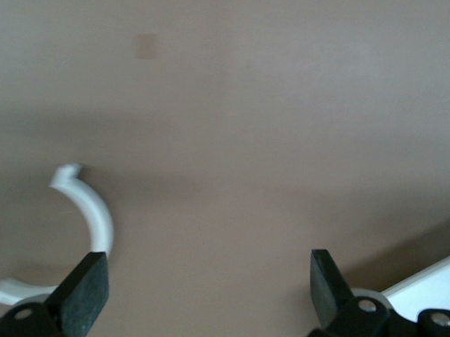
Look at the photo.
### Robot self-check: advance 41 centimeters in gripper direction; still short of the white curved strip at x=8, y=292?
No.

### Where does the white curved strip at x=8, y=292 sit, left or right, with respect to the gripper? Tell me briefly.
Looks like left.

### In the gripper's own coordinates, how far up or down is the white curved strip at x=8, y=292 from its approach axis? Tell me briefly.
Move the gripper 15.8 centimeters down.

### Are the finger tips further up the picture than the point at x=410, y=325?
Yes.

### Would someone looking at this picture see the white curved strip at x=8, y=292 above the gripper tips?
No.

